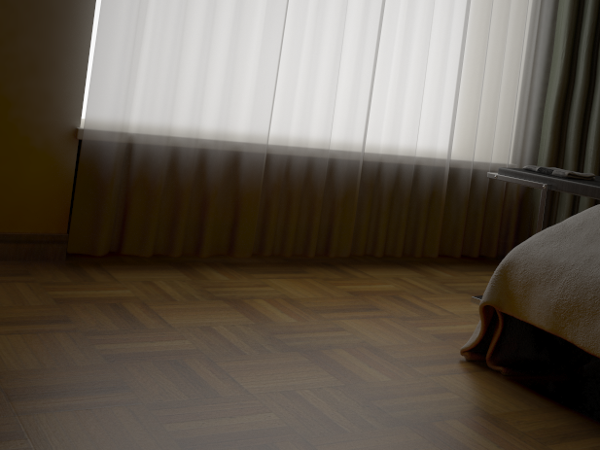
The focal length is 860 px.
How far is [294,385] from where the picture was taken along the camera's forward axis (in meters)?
2.19

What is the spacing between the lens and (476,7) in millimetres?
3767

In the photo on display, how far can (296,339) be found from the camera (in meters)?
2.57

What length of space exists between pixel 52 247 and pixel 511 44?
2200 mm

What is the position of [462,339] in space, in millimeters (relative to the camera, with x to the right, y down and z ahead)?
(514, 359, 2756)

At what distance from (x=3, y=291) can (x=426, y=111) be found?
6.23 ft

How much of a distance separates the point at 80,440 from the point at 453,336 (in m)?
1.36

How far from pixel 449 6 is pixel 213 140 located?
123 cm

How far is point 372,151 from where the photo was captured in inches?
143

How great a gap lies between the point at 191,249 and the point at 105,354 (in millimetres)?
1106

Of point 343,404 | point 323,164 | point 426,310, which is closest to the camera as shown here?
point 343,404

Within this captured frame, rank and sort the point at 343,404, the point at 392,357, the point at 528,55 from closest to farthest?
the point at 343,404 < the point at 392,357 < the point at 528,55

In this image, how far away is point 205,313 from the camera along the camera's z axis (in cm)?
273

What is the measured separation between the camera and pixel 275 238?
351cm

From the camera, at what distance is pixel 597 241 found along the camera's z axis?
90.4 inches

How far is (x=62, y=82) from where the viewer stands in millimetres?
3056

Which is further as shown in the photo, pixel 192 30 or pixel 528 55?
pixel 528 55

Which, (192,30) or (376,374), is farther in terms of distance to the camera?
(192,30)

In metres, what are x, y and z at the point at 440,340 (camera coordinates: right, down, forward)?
(0.44, 0.36, 2.72)

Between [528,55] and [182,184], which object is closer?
[182,184]

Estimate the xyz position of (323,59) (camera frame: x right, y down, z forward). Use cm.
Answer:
(9, -67, 344)

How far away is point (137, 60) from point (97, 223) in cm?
59

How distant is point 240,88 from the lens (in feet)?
10.8
